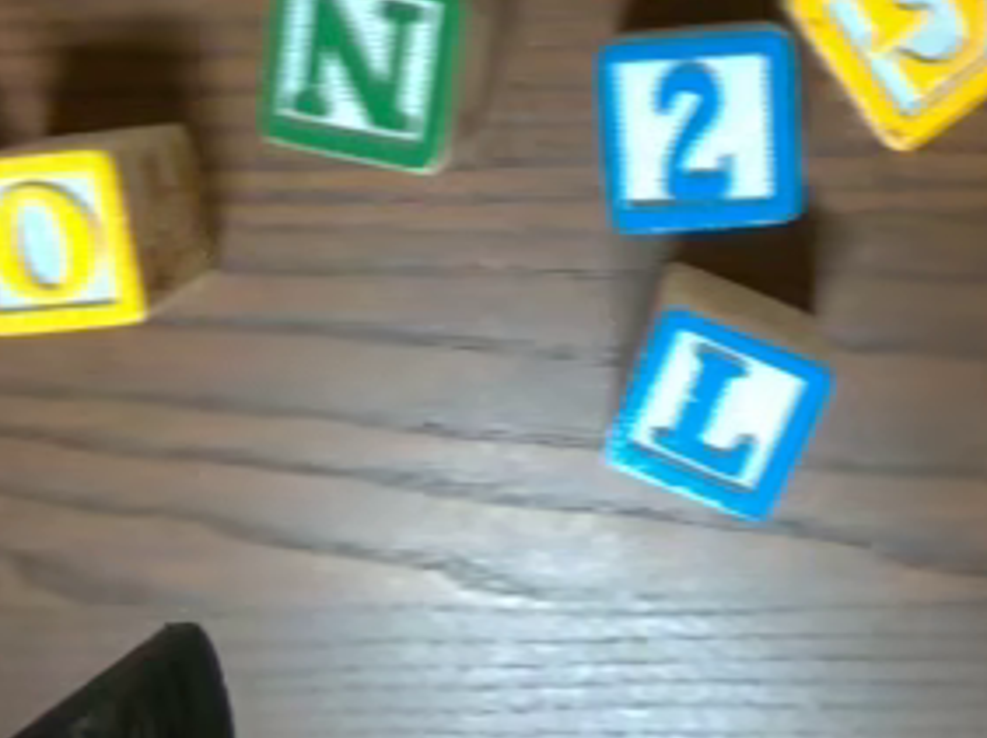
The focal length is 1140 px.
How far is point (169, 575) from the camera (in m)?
0.237
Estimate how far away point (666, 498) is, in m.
0.226
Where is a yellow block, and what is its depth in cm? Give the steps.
Location: (36, 208)
Opposite edges: (28, 154), (57, 330)
Size in pixels = sqrt((57 - 28)**2 + (330 - 154)**2) = 178 px
Real size ~ 3.0 cm
Distance from the camera = focal length * real size / size in pixels = 1140 * 3.0 / 178 = 19.2 cm
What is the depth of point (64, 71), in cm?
20.9
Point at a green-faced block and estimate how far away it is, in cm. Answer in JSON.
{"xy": [379, 26], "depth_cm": 17.5}
